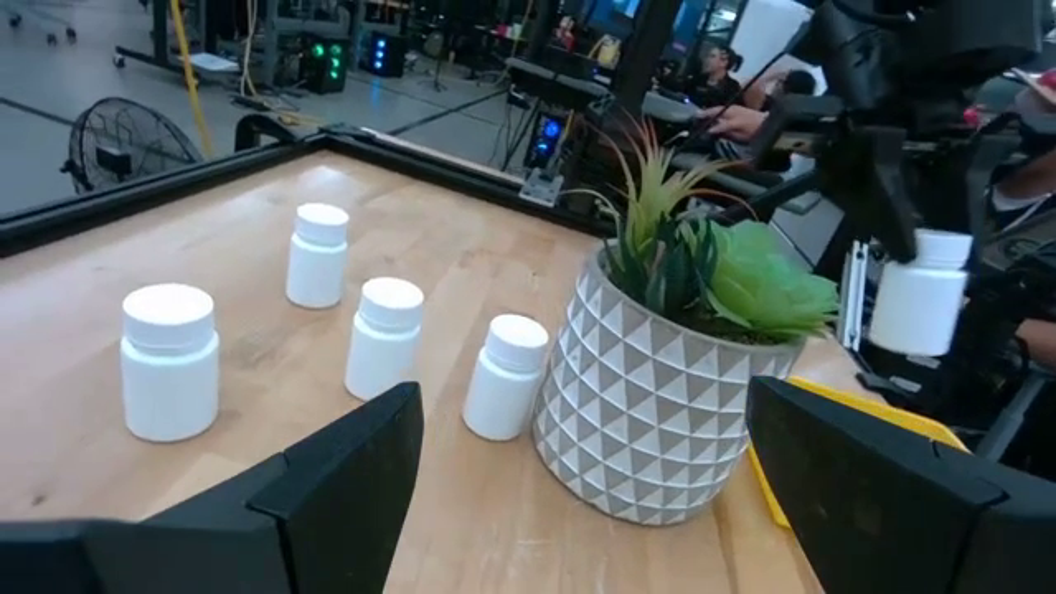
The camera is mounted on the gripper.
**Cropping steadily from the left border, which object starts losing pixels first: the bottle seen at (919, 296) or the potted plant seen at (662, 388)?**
the potted plant

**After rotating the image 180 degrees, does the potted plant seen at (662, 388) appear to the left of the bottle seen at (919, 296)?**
no

